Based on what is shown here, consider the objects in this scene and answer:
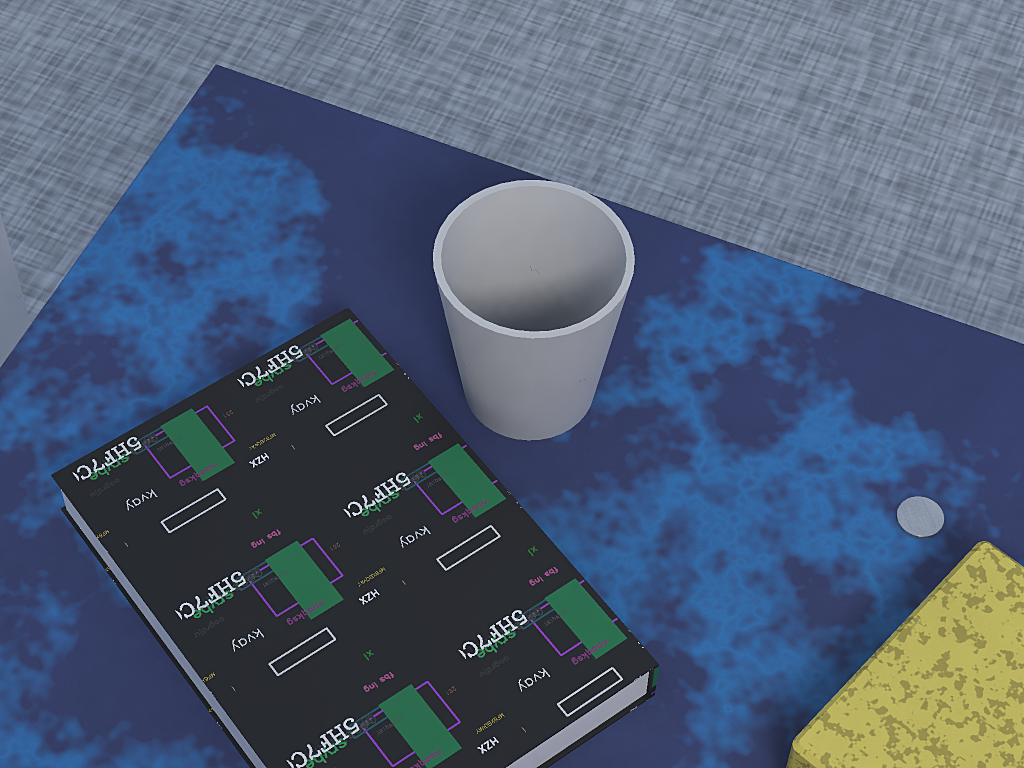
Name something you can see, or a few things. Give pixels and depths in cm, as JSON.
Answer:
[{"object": "coin", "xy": [920, 517], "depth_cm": 84.6}, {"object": "cup", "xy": [532, 284], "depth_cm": 87.1}]

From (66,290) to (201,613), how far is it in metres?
0.18

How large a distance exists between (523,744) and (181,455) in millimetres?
173

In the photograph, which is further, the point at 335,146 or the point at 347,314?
the point at 335,146

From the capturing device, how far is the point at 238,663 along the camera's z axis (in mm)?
781

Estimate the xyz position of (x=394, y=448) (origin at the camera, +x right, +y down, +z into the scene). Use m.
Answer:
(-0.044, 0.024, 0.834)

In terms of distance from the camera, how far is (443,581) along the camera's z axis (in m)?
0.80

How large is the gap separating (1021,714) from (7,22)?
4.371 feet

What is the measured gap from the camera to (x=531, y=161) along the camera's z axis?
5.886 ft

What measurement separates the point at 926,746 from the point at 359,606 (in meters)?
0.20

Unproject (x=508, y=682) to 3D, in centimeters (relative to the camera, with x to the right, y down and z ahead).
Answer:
(-0.1, 10.4, 77.8)

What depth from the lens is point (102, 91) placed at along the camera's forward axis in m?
1.83

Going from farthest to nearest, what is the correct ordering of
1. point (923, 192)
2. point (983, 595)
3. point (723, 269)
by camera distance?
point (923, 192) > point (723, 269) > point (983, 595)

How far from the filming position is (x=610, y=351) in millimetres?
891

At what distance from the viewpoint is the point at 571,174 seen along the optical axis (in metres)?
1.79

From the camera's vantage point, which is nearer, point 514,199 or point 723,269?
point 514,199

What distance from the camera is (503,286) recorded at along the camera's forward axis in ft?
2.85

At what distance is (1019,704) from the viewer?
76.2cm
